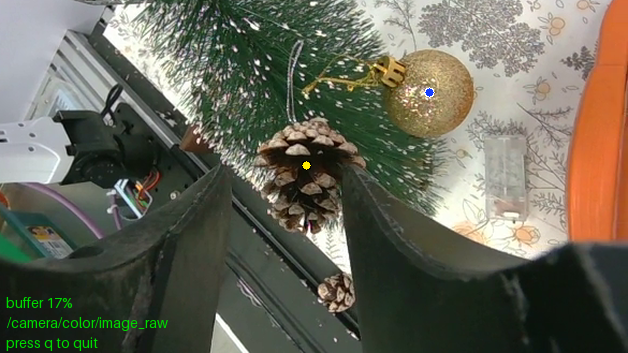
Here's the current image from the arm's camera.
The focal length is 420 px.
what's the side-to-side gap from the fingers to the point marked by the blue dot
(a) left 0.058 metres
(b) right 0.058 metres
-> (b) right 0.058 metres
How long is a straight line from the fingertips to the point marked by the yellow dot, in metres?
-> 0.013 metres
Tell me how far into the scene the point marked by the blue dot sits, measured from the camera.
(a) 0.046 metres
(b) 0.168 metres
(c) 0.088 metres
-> (b) 0.168 metres
